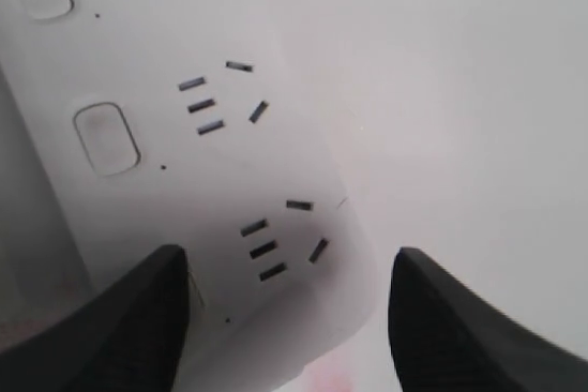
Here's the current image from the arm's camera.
### Need depth of the switches from the camera. Use a full sentence.
The switches sits 0.132 metres from the camera.

### Distance from the end of the fingers to the power strip, please. Use a full sentence.
Distance from the claw tips to the power strip is estimated at 0.034 metres.

### Sideways distance, fingertips to the switches? Use a full sentence.
With respect to the gripper tips, the lateral displacement of the switches is 0.045 metres to the left.

